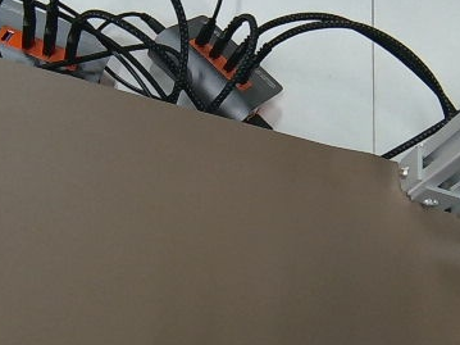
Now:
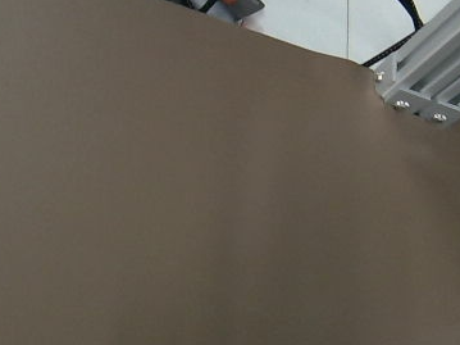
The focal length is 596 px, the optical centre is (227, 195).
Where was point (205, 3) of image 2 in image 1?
[218, 94]
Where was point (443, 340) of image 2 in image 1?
out of view
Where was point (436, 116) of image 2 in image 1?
out of view
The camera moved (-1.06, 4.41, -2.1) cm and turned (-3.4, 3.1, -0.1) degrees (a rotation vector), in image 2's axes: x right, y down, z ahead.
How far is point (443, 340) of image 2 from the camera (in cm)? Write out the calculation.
Match in image 1: out of view, so can't triangulate
Estimated depth ~ 37.2 cm
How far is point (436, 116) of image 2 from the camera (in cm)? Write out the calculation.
Match in image 1: out of view, so can't triangulate
Estimated depth ~ 42.6 cm
